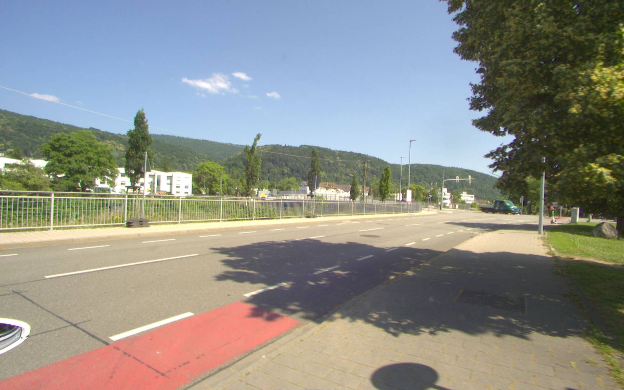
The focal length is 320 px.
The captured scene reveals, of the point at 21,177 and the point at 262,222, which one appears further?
the point at 21,177

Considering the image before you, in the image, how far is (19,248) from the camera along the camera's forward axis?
789 centimetres

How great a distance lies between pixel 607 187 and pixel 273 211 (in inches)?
730

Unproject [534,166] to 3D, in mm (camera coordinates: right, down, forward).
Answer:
(2756, -407, 3961)

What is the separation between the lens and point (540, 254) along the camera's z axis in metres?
9.37

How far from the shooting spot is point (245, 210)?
1954 cm

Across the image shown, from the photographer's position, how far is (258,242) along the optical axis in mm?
10178

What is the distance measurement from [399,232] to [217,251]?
32.3ft

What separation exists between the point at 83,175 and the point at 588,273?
91.2 meters

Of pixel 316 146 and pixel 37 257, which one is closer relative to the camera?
pixel 37 257

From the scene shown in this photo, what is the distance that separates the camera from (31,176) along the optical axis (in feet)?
230

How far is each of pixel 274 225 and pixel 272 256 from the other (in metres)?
9.27

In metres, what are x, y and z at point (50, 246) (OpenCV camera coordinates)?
(-6.86, 1.14, 8.37)

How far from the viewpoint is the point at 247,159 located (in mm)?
20735

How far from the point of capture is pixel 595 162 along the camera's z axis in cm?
329

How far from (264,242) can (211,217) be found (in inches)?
294

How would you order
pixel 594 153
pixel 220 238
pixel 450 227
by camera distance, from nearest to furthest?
pixel 594 153 < pixel 220 238 < pixel 450 227

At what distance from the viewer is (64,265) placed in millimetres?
6076

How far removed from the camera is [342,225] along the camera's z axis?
1879 cm

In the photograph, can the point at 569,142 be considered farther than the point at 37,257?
No

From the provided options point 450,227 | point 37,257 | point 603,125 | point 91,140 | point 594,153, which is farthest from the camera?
point 91,140

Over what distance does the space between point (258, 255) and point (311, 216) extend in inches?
590

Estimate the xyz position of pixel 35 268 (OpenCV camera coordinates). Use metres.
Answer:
(-5.03, 1.18, 5.80)
